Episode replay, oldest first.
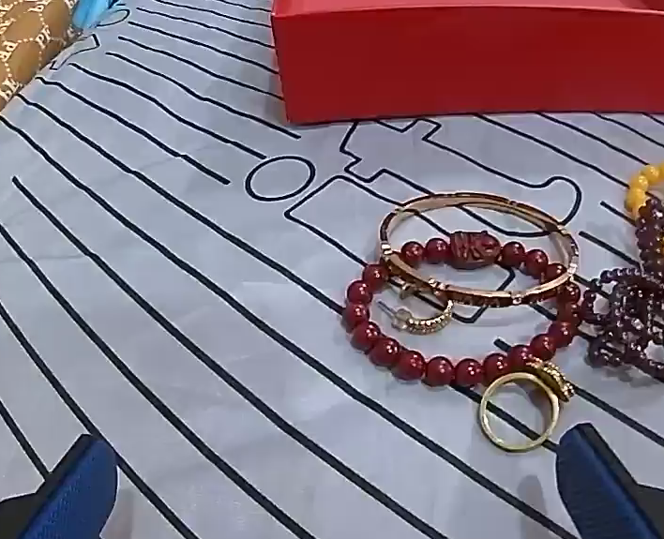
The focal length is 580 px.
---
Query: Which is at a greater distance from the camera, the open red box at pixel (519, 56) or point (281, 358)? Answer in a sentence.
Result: It's the open red box at pixel (519, 56).
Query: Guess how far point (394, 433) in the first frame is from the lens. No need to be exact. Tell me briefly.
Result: Depth: 14 cm.
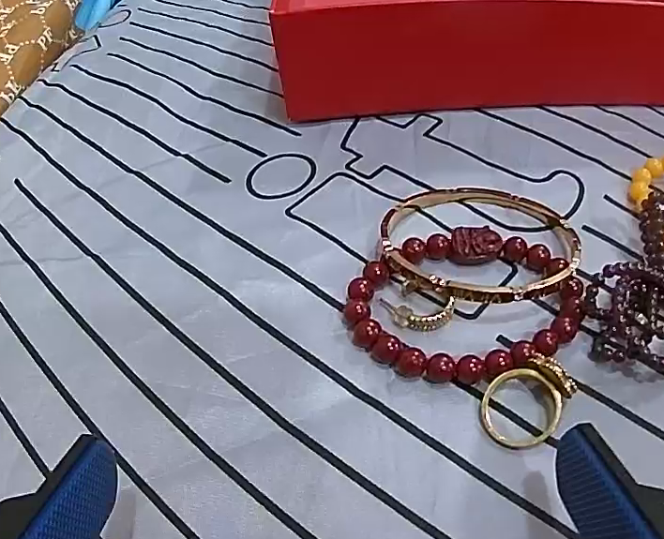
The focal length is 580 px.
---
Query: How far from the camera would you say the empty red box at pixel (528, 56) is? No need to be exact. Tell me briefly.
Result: 21 cm from the camera.
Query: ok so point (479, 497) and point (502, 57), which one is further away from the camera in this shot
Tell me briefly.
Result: Farther: point (502, 57)
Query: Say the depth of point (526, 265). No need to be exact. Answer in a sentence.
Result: It's 17 cm away.
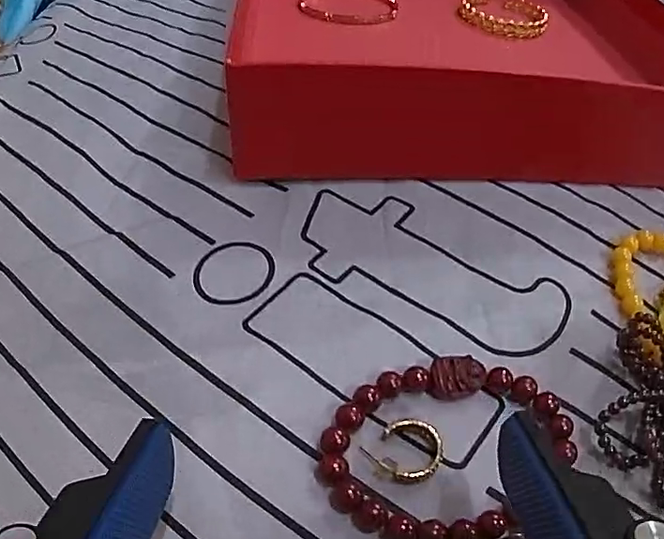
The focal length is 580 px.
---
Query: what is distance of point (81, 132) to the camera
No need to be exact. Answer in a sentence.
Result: I'd estimate 23 cm.
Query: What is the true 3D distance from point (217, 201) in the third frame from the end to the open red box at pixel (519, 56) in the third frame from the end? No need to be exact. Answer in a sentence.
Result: It comes to 13 cm.
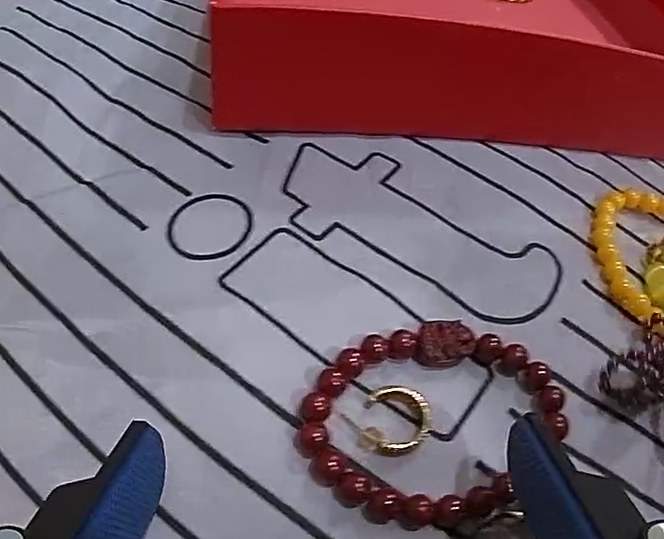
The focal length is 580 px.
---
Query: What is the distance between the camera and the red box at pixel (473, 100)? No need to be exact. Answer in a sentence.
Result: The depth is 19 cm.
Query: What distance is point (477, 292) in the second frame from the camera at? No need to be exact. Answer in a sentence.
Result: Point (477, 292) in the second frame sits about 16 cm away.
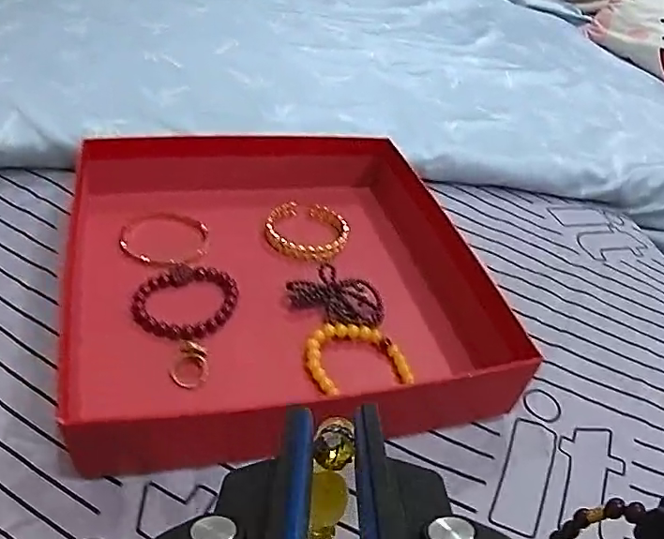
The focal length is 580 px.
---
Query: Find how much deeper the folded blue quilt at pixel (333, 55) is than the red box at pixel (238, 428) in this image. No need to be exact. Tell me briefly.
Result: Around 37 cm, I think.
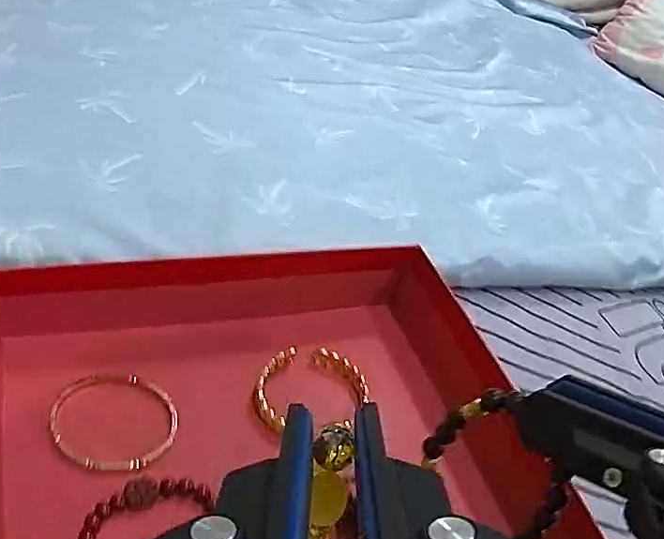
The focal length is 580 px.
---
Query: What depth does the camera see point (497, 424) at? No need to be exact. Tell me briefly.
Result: Roughly 27 cm.
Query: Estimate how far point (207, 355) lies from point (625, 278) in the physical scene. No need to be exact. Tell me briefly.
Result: approx 33 cm
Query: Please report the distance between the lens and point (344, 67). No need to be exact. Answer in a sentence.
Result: That's 55 cm.
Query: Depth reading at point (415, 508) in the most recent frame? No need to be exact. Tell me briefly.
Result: Approximately 9 cm.
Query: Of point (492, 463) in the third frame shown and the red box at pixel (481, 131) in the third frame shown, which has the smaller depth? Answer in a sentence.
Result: Point (492, 463) in the third frame shown is closer to the camera.
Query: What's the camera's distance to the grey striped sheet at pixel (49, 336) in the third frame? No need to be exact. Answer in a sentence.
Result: The camera is 16 cm from the grey striped sheet at pixel (49, 336) in the third frame.
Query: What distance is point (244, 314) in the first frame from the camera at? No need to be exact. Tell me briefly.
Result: Somewhere near 17 cm.
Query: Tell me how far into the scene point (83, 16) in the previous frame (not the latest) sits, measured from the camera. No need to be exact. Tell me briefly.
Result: Depth: 59 cm.
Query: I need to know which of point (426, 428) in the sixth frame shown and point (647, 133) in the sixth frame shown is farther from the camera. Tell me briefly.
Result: Farther: point (647, 133) in the sixth frame shown
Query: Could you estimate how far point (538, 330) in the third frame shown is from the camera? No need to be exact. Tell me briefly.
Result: Maybe 17 cm.
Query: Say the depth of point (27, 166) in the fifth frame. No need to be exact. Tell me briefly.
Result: Estimated at 41 cm.
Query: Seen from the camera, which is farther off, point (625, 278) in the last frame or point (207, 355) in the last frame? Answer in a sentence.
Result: The more distant is point (625, 278) in the last frame.
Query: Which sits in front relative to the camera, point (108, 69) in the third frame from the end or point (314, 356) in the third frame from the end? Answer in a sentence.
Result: The nearer one is point (314, 356) in the third frame from the end.
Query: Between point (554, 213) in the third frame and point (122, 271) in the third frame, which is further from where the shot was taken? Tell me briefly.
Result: point (554, 213) in the third frame
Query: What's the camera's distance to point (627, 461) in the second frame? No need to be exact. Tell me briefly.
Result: Maybe 12 cm.
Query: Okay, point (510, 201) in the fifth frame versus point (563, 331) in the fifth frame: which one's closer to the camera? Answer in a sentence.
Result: That would be point (563, 331) in the fifth frame.
